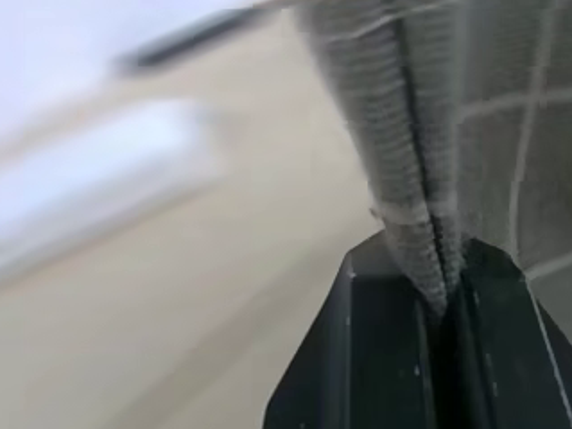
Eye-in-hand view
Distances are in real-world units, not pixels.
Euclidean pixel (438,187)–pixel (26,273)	33.0cm
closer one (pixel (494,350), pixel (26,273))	pixel (494,350)
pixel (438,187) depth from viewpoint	6.9cm
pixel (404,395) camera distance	6.2cm
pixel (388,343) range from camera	6.5cm
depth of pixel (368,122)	6.9cm
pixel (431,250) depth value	7.0cm
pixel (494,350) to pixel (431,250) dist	1.2cm
